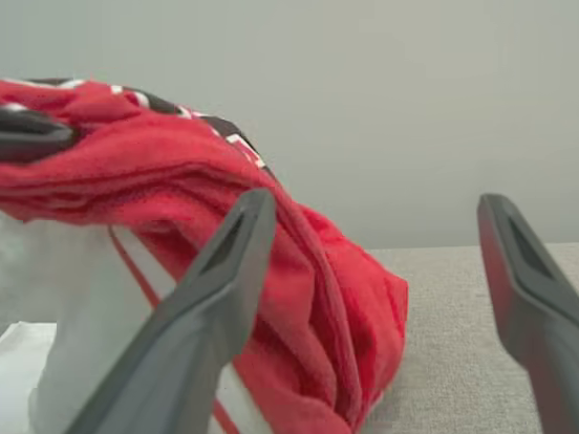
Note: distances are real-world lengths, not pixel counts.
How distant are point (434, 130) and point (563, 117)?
143 millimetres

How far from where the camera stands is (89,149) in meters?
0.136

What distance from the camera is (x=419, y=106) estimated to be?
0.556 m

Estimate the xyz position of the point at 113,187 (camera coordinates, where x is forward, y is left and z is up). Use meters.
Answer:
(0.140, 0.045, 0.008)

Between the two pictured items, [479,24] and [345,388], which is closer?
[345,388]

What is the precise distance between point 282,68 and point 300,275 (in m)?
0.438

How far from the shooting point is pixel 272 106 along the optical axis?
1.948ft

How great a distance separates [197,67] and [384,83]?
21.4 cm

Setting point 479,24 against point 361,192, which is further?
point 361,192

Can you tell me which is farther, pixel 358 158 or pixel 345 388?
pixel 358 158

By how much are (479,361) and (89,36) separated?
0.539 m

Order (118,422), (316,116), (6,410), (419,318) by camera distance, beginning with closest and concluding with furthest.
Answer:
(118,422) < (6,410) < (419,318) < (316,116)

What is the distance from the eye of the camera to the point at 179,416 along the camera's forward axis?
0.241 ft

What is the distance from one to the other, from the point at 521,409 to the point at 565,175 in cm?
38.6

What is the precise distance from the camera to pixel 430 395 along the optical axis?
0.925ft

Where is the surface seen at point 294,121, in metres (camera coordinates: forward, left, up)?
(0.597, -0.006, 0.112)

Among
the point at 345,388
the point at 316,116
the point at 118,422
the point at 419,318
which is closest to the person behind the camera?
the point at 118,422

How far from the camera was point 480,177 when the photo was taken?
58.4 centimetres

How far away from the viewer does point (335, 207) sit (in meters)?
0.643

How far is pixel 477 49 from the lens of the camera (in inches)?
20.07

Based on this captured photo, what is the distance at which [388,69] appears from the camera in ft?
1.780

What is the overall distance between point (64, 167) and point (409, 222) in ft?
1.777

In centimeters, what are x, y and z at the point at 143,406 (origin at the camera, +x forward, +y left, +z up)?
(7.2, 1.8, -2.4)
